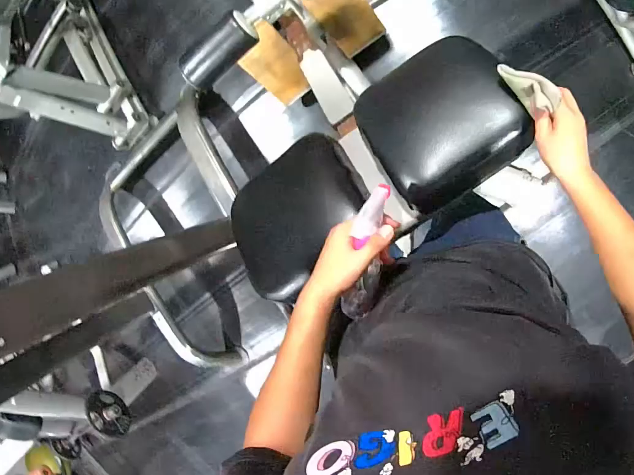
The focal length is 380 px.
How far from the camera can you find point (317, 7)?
0.940 metres

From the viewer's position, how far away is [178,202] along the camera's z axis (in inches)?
60.09

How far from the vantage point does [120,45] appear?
1.432 metres

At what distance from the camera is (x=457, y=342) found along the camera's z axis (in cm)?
29.0

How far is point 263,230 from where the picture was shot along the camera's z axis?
0.651 m

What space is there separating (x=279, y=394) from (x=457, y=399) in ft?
0.800

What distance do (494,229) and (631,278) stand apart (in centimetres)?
28.4

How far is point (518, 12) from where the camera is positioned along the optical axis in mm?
1008

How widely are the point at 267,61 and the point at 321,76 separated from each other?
1.317 ft

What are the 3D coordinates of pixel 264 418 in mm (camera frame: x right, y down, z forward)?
(-71, 212, 409)

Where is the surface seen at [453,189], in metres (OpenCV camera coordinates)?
(0.188, -0.066, 0.495)

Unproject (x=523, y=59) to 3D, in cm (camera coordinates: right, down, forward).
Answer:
(70.2, -63.0, 106.9)

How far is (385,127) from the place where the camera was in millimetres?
547

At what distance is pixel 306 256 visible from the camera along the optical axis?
0.600 metres

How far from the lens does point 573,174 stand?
0.370m
